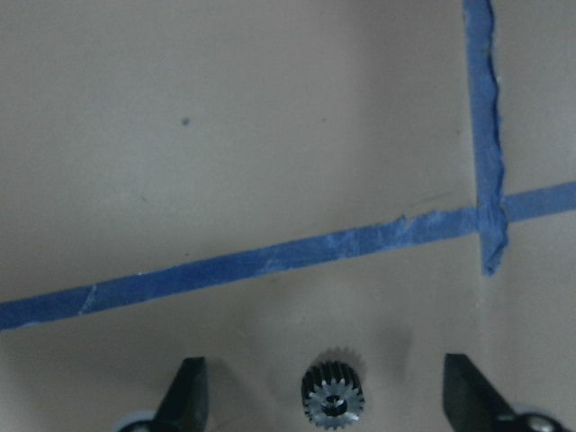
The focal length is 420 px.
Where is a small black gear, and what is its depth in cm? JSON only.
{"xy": [333, 396], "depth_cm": 15.1}
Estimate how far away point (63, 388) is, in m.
0.151
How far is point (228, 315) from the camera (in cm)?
14.7
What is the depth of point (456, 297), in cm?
15.0
